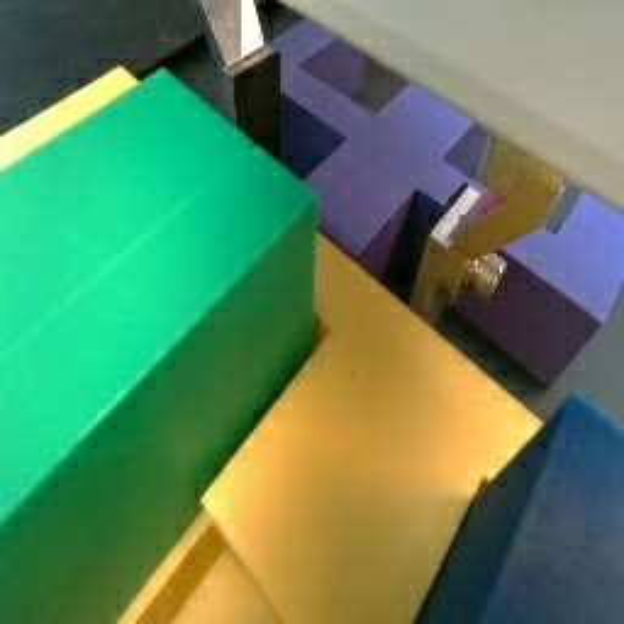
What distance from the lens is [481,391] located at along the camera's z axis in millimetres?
70

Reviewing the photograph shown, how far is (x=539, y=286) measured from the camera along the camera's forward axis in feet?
0.378

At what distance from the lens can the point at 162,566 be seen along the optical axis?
6.5 cm

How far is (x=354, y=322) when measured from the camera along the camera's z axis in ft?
0.251

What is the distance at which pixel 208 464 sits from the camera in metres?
0.062

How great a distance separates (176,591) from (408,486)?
45 mm

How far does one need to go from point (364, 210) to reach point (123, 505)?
0.099 metres

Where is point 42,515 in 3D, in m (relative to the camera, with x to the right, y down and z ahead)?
(-0.026, 0.015, 0.038)

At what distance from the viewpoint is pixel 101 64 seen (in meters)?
0.194

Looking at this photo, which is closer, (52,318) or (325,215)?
(52,318)

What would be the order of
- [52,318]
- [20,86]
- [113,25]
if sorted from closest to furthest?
1. [52,318]
2. [20,86]
3. [113,25]

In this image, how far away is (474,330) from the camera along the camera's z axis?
0.465 ft

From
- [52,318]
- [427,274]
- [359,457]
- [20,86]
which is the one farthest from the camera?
[20,86]

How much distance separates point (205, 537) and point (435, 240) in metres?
0.083

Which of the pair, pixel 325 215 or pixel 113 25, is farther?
pixel 113 25

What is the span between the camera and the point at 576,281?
0.113 metres

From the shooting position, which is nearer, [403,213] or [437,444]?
[437,444]

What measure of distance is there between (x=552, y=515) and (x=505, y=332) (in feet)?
0.356

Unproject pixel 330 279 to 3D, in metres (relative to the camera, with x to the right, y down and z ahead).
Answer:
(0.005, -0.006, 0.082)

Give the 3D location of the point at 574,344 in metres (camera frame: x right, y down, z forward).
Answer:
(0.082, 0.007, 0.116)

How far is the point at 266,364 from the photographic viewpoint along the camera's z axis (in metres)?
0.064

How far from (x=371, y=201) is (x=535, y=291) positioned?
0.055 meters

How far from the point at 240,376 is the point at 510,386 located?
11.0 centimetres
